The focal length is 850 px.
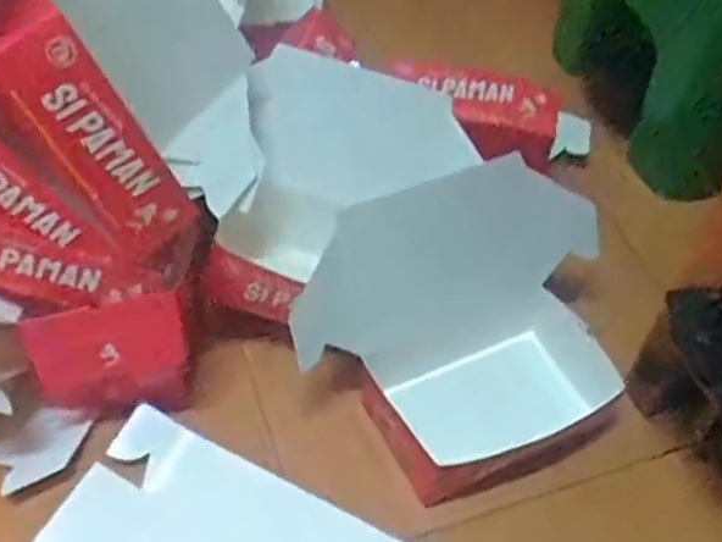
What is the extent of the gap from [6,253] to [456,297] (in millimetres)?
356

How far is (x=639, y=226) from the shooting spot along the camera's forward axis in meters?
0.862

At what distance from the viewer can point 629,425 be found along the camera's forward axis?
2.247ft

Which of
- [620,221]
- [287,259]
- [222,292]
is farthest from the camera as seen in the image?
[620,221]

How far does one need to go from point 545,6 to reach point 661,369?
519 mm

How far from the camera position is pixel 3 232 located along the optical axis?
22.40 inches

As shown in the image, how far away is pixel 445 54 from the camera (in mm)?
1179

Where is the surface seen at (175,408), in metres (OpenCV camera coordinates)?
(-0.156, 0.115, 0.706)

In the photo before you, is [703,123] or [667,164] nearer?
[703,123]

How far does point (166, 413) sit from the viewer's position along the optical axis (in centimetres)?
69.9

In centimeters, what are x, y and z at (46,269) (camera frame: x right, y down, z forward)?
(-21.9, -0.1, 58.5)

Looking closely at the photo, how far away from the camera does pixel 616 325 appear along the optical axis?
87.2cm

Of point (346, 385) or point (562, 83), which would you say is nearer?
point (346, 385)

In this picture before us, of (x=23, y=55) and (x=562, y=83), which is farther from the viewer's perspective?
(x=562, y=83)

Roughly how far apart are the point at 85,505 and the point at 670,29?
2.216 ft

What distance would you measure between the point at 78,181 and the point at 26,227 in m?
0.056

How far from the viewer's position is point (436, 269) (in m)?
0.709

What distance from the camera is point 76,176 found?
1.777 feet

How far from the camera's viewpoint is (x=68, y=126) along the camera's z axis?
1.714 ft

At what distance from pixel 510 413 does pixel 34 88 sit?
0.459 metres

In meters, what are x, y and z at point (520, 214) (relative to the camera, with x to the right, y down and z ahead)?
(0.133, -0.048, 0.717)

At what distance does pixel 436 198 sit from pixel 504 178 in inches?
2.35

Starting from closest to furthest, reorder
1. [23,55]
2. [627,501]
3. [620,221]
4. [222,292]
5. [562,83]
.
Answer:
1. [23,55]
2. [627,501]
3. [222,292]
4. [620,221]
5. [562,83]
